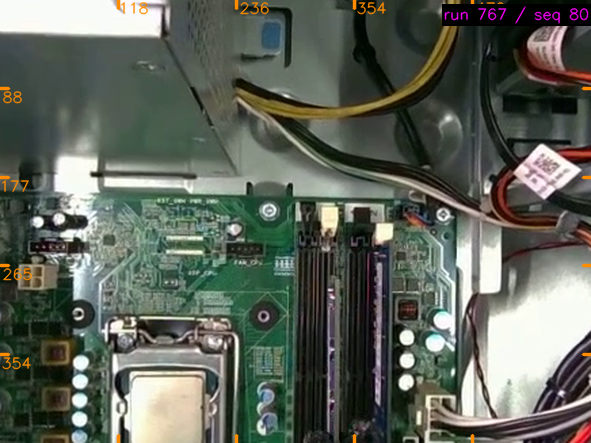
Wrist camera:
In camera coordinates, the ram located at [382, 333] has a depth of 20.4cm.
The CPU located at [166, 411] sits 21.0cm from the camera.
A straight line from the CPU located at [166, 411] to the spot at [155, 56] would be 16.0cm long.
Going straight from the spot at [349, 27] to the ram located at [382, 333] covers 13.4cm.
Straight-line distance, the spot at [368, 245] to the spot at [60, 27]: 15.0cm.
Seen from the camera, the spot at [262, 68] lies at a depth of 23.8cm.
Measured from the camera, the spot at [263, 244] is 21.9cm away.
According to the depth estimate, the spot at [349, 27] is 24.0cm from the camera.
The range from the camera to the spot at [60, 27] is 8.2cm.
